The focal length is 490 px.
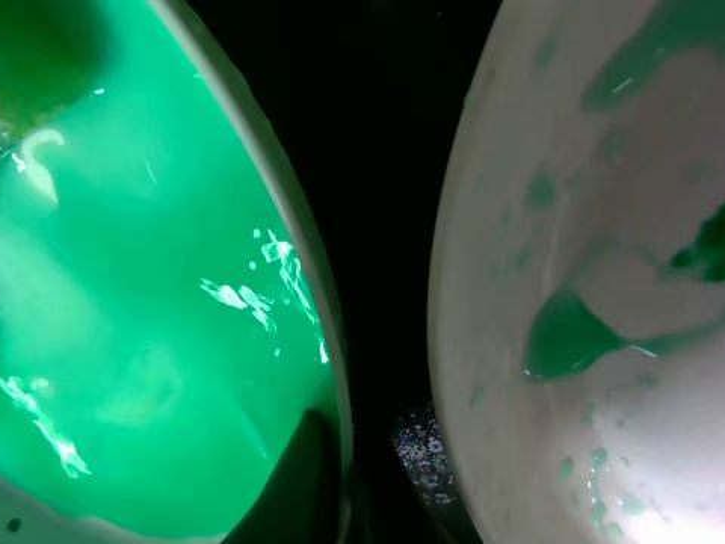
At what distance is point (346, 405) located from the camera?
3.01 inches

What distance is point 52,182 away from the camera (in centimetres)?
8.9

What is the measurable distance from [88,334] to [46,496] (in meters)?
0.07

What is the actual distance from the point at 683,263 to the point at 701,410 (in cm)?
2.2

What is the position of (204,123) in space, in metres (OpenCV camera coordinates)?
(-0.025, -0.023, 0.074)

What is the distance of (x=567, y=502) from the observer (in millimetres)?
81

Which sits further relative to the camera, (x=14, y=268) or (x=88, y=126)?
(x=14, y=268)

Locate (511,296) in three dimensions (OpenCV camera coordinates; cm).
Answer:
(2.1, 0.3, 7.0)

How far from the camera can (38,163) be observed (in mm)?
88

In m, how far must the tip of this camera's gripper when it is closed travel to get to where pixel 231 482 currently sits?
0.04

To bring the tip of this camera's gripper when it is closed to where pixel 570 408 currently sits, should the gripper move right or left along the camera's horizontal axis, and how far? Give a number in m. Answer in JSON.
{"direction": "right", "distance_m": 0.037}

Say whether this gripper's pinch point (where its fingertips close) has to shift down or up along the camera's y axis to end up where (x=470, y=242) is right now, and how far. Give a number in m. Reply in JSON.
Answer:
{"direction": "up", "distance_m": 0.038}

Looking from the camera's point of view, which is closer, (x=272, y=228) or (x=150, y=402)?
(x=272, y=228)

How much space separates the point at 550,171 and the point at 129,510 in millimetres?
141

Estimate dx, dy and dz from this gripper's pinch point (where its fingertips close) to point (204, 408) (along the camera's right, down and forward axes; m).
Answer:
(-0.029, -0.004, 0.012)

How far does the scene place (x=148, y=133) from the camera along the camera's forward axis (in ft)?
0.26

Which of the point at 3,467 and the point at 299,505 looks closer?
the point at 299,505

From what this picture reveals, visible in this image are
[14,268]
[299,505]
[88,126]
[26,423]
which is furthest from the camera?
[26,423]

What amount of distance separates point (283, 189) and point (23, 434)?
120 millimetres

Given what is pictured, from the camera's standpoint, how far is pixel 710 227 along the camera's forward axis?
0.209 feet

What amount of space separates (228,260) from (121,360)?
44mm

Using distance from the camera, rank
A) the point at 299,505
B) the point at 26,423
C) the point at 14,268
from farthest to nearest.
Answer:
the point at 26,423 → the point at 14,268 → the point at 299,505

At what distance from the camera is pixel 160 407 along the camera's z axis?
0.11m

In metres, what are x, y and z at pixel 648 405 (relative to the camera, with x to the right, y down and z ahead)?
(0.041, 0.019, 0.073)

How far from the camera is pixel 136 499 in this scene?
0.433 ft

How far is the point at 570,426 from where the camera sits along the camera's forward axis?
0.255 ft

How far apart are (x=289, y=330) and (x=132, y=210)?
36mm
